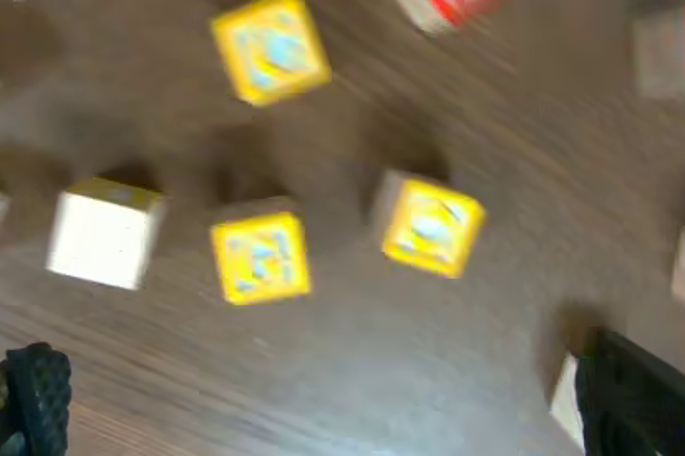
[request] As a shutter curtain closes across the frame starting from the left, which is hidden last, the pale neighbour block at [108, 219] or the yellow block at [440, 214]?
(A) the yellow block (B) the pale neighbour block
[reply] (A) the yellow block
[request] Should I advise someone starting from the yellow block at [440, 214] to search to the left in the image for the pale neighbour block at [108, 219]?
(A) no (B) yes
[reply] (B) yes
